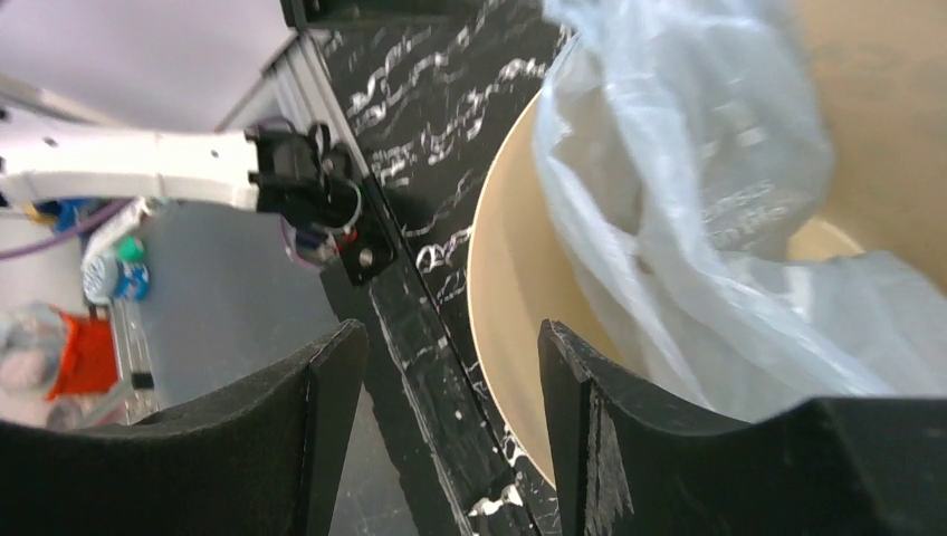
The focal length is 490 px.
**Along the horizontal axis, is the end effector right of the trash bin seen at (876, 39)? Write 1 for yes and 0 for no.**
0

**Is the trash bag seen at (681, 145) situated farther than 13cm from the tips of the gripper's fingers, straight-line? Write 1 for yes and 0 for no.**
0

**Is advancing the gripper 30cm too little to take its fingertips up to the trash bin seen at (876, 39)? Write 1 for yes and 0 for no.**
0

